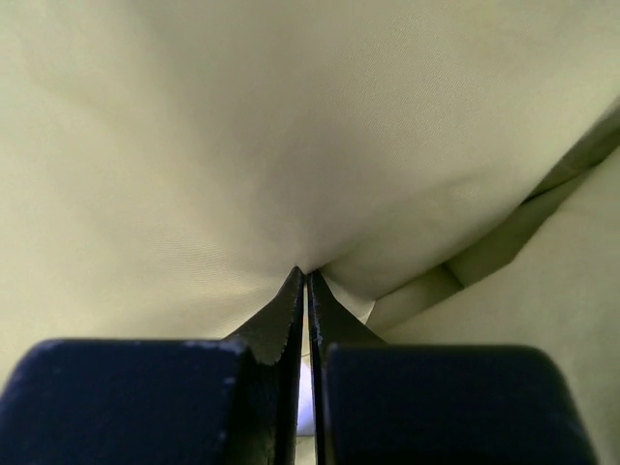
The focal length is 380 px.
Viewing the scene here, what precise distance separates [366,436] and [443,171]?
0.372ft

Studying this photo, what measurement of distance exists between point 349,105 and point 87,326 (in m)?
0.144

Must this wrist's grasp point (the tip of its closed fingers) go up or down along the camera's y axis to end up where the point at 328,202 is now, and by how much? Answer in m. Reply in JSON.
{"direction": "up", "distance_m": 0.029}

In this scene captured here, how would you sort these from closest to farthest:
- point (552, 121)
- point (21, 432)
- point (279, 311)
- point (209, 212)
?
1. point (21, 432)
2. point (279, 311)
3. point (552, 121)
4. point (209, 212)

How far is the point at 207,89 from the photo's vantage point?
12.7 cm

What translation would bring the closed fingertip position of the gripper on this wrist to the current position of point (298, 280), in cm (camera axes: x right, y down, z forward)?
(-0.1, -0.2, -2.1)

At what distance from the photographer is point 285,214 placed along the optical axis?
0.478ft

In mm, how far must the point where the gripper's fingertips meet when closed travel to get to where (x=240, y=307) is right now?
36

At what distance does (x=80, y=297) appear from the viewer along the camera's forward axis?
16.2cm

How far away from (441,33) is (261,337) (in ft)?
0.327

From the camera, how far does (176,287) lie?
0.161 metres

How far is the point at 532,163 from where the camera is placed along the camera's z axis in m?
0.127

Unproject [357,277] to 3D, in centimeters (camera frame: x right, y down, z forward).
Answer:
(1.9, 1.9, 15.7)

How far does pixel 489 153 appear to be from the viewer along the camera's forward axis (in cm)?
12.5

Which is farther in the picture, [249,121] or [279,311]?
[249,121]

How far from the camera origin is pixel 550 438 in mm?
29

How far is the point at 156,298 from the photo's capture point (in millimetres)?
163

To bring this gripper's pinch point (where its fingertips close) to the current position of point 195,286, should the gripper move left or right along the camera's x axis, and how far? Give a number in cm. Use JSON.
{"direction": "left", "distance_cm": 4.7}

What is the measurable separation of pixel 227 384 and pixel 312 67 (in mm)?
110

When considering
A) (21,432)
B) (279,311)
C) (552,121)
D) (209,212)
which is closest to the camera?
(21,432)

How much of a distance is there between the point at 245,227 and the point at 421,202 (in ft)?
0.221

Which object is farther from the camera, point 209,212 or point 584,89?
point 209,212

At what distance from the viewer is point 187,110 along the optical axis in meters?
0.131

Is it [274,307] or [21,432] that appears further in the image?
[274,307]

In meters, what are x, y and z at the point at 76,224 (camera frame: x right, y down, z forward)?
(-0.095, -0.003, 0.152)

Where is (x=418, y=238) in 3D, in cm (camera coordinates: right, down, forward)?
(4.0, 0.3, 14.4)

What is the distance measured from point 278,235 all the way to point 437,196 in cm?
6.1
